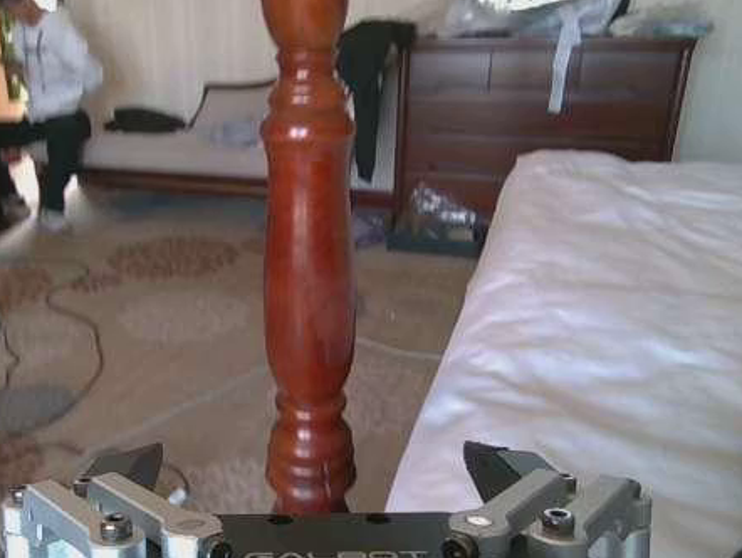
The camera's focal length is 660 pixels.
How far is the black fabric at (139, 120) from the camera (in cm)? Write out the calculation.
Real size ≈ 41.1 cm
Edge pixels: (111, 120), (182, 120)
Apparent size = 182 - 111 = 71 px
Depth = focal length · real size / apparent size = 660 · 41.1 / 71 = 382.1 cm
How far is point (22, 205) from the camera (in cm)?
358.8
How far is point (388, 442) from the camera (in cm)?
158.9
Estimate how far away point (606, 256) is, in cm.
86.8
